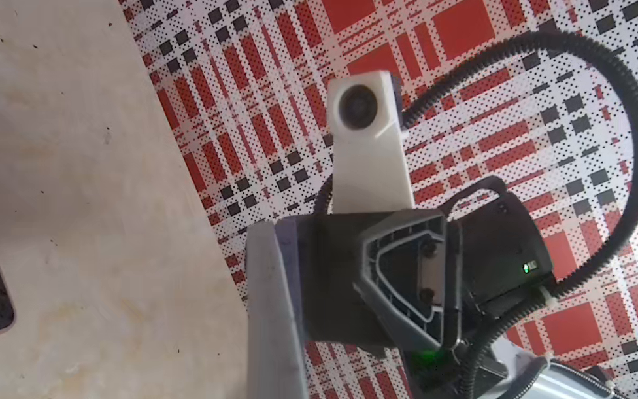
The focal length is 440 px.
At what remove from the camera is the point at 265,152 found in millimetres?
778

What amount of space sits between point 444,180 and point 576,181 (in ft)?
0.617

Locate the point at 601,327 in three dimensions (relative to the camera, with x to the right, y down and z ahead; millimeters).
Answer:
(441, 194, 724)

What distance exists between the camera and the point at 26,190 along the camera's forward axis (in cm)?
36.9

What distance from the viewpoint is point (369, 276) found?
173 millimetres

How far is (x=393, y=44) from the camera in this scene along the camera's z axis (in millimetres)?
745

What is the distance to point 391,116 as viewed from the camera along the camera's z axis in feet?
0.828

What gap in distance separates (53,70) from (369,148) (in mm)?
405

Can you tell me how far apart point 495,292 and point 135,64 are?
61.9 centimetres

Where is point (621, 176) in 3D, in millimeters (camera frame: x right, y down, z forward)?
(440, -24, 711)

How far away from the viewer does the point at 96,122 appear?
523mm

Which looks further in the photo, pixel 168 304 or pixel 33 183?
pixel 168 304

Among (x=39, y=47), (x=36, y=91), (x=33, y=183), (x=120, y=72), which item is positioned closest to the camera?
(x=33, y=183)

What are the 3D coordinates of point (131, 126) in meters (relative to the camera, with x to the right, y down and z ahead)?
(-0.258, -0.090, 0.600)

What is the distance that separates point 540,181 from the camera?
72.5 centimetres

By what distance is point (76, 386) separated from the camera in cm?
32.8

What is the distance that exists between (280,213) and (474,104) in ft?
1.129

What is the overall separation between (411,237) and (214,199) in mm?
631

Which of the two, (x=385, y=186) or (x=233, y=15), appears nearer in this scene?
(x=385, y=186)

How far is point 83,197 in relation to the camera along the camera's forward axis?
441mm

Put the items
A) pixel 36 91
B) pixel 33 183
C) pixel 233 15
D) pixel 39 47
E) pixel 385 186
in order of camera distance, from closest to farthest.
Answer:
pixel 385 186
pixel 33 183
pixel 36 91
pixel 39 47
pixel 233 15

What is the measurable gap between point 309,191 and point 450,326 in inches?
21.71

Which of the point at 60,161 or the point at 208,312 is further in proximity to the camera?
the point at 208,312
